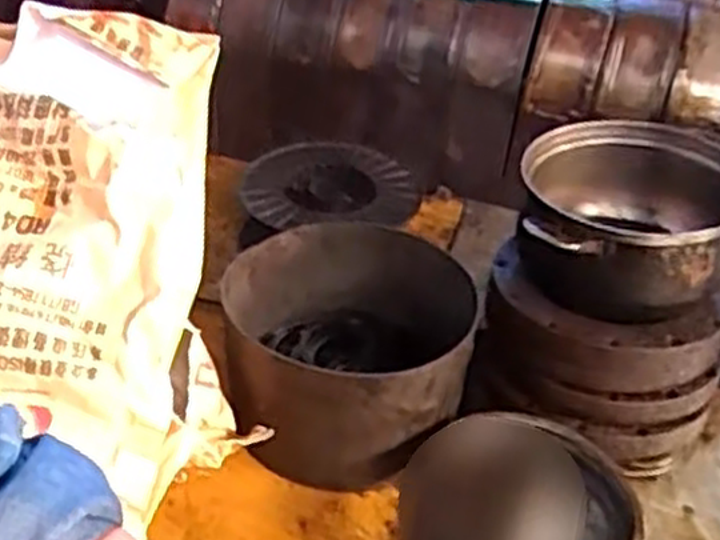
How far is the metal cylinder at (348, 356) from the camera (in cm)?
102.4
